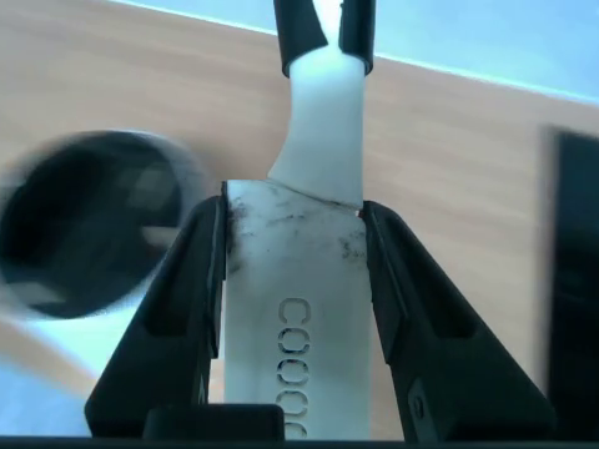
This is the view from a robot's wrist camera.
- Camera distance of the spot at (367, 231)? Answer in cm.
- About 13.0 centimeters from the camera.
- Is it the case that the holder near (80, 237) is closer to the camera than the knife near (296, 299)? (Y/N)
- N.
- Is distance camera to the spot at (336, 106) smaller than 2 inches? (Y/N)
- N.
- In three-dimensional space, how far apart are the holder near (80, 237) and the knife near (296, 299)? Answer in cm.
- It's about 21.0 centimeters.
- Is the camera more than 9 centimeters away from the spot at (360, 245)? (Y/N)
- Y.
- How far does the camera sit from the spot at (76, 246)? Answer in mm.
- 270 millimeters from the camera.
